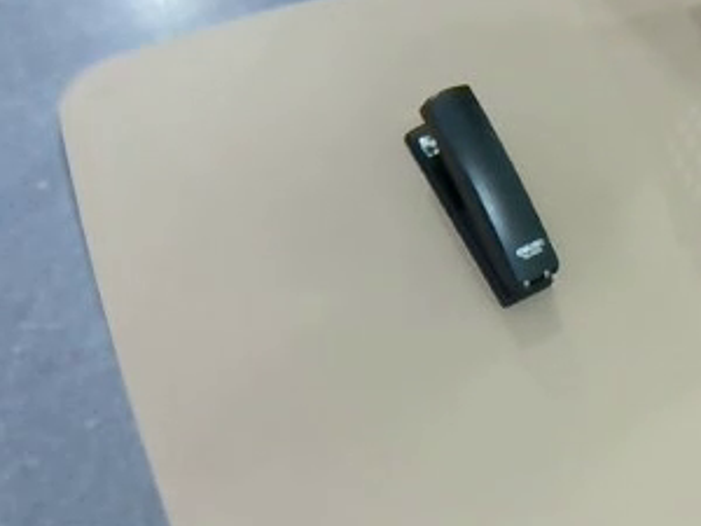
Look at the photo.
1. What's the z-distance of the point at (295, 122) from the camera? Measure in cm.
That's 50.2 centimetres.
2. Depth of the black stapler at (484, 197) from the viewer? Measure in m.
Around 0.434 metres.
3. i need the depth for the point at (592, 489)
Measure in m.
Somewhere near 0.424 metres.
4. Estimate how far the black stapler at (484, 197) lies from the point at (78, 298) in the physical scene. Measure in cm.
Looks like 114.6 centimetres.
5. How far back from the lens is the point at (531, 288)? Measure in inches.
Roughly 17.4 inches from the viewpoint.
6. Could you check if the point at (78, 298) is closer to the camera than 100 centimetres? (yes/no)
no
